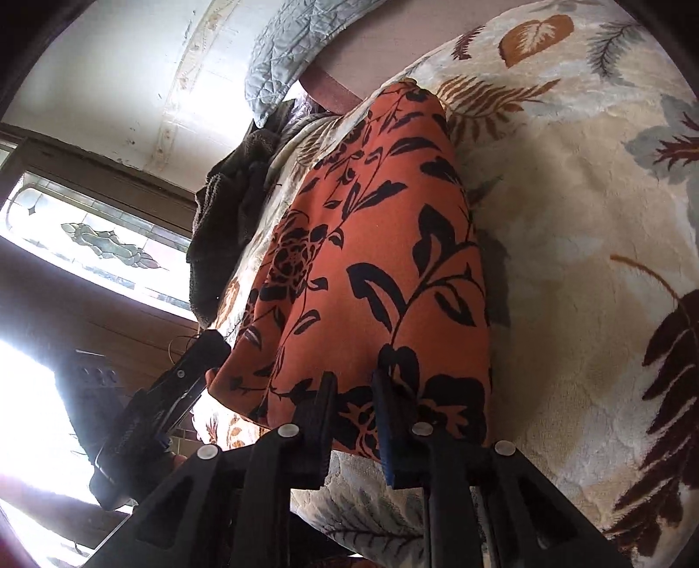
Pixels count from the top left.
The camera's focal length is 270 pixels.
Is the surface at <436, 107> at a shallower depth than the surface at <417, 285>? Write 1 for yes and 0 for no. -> 0
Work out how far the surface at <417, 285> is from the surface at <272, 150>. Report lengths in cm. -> about 67.6 centimeters
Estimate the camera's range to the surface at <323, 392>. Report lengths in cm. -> about 10.0 centimeters
